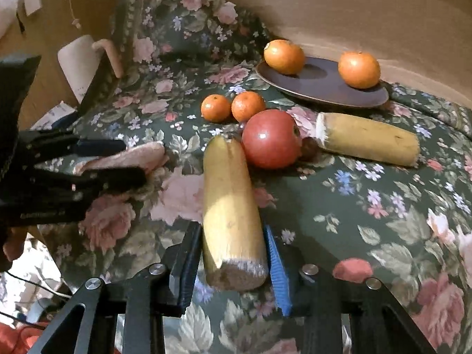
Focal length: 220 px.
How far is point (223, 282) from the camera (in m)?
0.09
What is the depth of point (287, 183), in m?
0.17
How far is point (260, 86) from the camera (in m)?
0.28
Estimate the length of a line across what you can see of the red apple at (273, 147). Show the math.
True size ≈ 4.7 cm
Opposite edges: (261, 111), (280, 168)
Size in the image = sqrt((280 - 261)^2 + (168 - 111)^2) = 60 px
